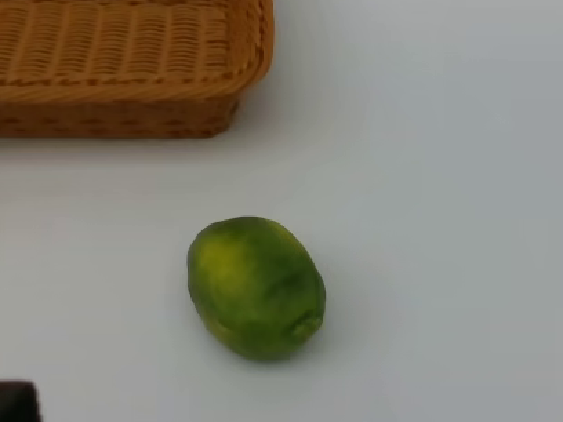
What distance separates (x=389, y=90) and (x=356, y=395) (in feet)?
0.823

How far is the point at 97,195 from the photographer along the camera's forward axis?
515 millimetres

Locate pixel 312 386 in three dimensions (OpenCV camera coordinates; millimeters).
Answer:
(16, 88, 418)

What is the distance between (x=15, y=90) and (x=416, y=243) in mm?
244

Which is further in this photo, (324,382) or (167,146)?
(167,146)

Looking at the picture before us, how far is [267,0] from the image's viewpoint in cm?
54.5

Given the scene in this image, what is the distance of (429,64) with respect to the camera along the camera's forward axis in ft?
1.999

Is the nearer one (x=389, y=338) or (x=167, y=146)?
(x=389, y=338)

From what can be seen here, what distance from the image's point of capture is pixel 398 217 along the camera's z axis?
499 mm

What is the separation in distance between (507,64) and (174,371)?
1.126 ft

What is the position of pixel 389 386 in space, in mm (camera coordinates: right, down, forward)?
(55, 89, 417)

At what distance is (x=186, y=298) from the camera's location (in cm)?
45.8

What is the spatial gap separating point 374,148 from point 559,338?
0.577ft

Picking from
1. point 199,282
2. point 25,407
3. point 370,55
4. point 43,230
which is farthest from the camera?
point 370,55

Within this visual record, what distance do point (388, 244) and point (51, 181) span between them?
211 millimetres

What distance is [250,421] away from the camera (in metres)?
0.406

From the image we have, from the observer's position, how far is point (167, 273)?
1.545 ft

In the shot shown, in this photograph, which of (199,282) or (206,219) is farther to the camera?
(206,219)

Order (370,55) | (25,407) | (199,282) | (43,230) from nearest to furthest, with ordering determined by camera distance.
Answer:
(25,407) < (199,282) < (43,230) < (370,55)

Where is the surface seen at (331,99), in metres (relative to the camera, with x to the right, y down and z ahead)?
(0.035, -0.078, 0.580)

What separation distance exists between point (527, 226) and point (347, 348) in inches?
5.61

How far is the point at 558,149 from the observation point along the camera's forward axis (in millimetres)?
541

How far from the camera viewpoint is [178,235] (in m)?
0.491
